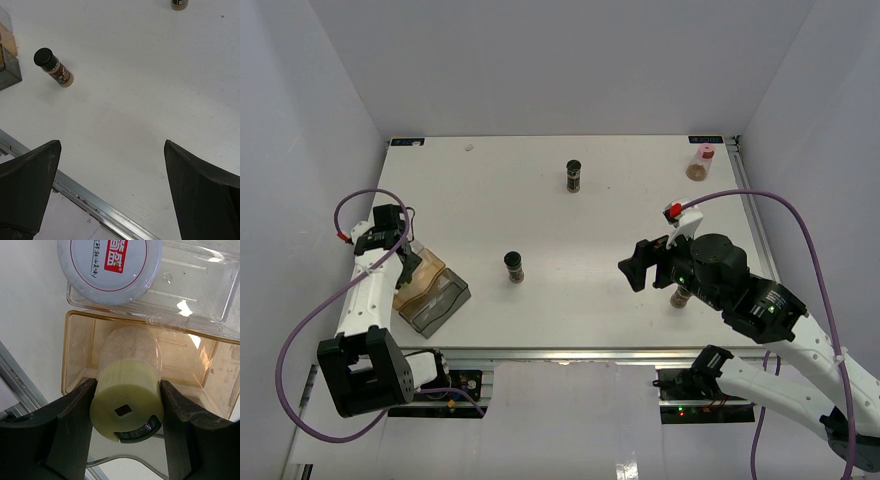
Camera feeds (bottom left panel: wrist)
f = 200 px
- Please report the left/right offset of the white-capped jar at x=110, y=262 from the gripper. A rough figure will do. Tell me briefly.
- 1 cm to the left or so.
- How distant is the cream-capped jar at x=127, y=410 from the gripper fingertips? A rough figure will do. Tell me briefly.
- Something like 4 cm.
- What is the forward (approach-axis) distance from the jaw tips to the white-capped jar at x=110, y=262? A rough figure will do. Tell me briefly.
- 3 cm forward.
